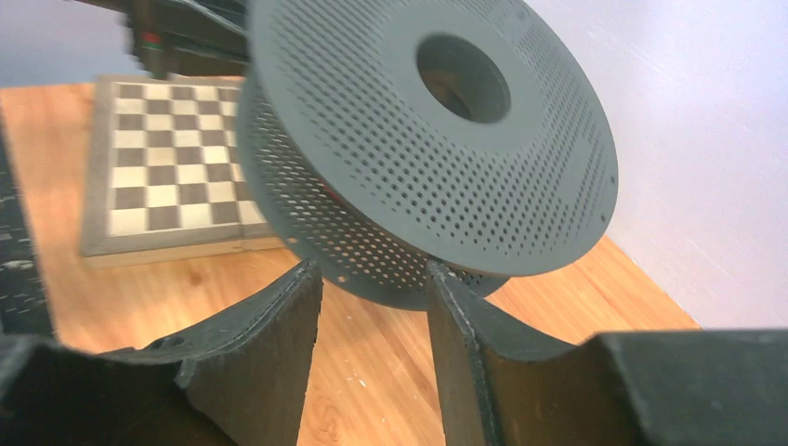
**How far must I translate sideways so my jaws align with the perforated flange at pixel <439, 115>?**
Close to 2.6 centimeters to the right.

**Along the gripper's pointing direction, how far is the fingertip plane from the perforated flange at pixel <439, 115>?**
Around 6.0 centimeters to go.

